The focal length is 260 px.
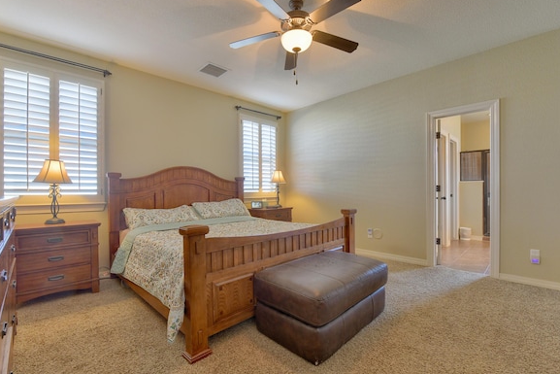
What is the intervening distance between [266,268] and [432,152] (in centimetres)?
282

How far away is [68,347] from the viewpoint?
166 centimetres

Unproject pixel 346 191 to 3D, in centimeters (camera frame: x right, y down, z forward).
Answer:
(112, 9, 435)

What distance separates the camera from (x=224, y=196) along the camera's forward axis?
415 cm

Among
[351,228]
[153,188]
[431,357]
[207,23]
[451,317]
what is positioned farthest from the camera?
[153,188]

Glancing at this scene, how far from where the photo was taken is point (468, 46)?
2.79m

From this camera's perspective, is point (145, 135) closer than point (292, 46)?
No

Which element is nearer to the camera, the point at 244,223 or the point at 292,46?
the point at 292,46

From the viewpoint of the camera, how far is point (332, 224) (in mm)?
2699

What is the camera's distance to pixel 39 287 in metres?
2.26

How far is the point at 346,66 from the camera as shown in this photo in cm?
334

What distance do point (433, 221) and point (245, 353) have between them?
9.80 ft

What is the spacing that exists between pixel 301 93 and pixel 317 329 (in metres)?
3.68

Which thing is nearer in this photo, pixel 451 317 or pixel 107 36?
pixel 451 317

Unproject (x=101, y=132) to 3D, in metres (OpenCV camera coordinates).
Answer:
(-2.15, -0.65, 3.05)

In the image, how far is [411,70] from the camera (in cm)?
350

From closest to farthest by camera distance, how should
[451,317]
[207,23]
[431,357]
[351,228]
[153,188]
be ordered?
[431,357]
[451,317]
[207,23]
[351,228]
[153,188]

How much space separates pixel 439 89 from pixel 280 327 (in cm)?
343

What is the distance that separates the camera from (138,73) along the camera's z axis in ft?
11.1

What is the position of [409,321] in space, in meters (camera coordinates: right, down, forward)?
(1.01, 1.05, 2.01)

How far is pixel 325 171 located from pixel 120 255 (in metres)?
3.36

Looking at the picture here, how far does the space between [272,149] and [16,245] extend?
3.83 meters

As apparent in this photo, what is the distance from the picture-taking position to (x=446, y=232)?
480 cm
